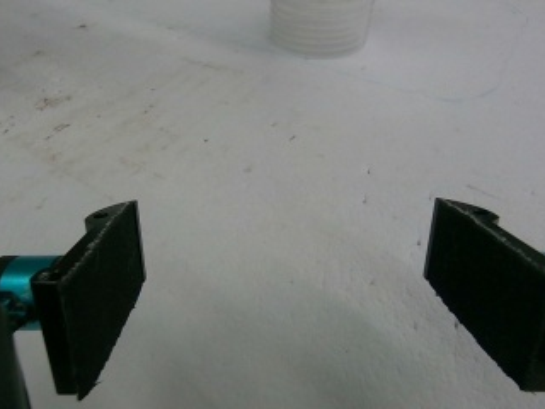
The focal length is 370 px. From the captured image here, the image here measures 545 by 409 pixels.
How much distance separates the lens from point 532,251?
0.239ft

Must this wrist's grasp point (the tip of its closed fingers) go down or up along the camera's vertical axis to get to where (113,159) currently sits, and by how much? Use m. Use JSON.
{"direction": "up", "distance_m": 0.029}

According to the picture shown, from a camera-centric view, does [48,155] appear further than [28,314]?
Yes

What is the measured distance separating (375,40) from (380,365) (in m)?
0.232

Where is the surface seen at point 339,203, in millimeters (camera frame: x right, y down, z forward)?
(28, 0, 161)

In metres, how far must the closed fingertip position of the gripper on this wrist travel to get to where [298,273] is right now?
0.032

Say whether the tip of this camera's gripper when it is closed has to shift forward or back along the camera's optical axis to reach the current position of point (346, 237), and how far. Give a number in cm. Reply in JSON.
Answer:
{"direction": "forward", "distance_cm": 3.6}

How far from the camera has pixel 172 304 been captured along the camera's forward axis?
0.126 m

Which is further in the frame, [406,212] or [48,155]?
[48,155]

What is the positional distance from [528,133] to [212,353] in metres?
0.189

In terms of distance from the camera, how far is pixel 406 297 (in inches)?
5.18

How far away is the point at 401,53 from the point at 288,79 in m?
0.084

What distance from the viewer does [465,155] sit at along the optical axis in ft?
0.604

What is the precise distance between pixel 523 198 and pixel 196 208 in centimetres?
14.0

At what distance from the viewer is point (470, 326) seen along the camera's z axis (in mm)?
85

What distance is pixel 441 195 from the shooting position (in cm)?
16.6

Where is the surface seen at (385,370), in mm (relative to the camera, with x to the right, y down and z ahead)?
(34, 50, 115)

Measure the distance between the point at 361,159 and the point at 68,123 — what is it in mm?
159

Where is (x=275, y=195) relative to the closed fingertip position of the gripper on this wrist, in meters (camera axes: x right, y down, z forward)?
(0.001, -0.011, 0.051)

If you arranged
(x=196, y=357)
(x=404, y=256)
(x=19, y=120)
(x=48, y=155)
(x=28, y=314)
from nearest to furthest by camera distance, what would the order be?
(x=28, y=314) → (x=196, y=357) → (x=404, y=256) → (x=48, y=155) → (x=19, y=120)

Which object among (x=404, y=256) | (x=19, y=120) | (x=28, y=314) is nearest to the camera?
(x=28, y=314)

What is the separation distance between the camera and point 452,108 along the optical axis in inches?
8.35

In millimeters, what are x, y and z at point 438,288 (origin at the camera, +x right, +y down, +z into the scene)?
(42, 21, 97)

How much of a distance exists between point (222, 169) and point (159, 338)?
8.3 centimetres

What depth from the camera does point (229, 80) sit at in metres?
0.231

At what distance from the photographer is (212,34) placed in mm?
277
